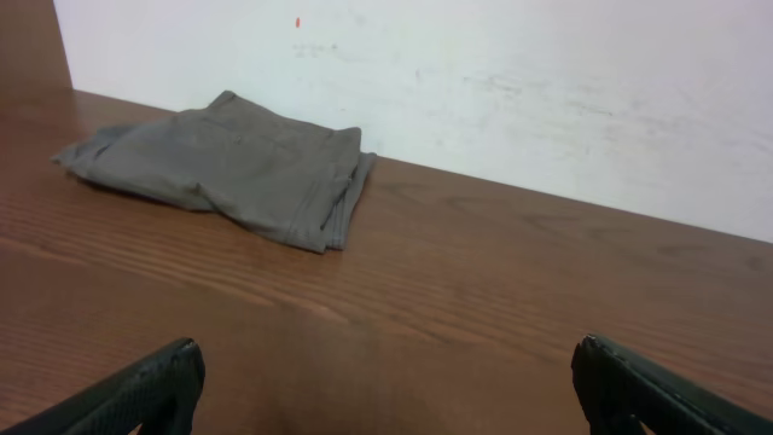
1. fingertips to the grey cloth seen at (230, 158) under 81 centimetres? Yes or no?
yes
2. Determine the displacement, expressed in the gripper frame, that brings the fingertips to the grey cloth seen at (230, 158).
left 17.5 centimetres / down 5.8 centimetres / forward 34.4 centimetres
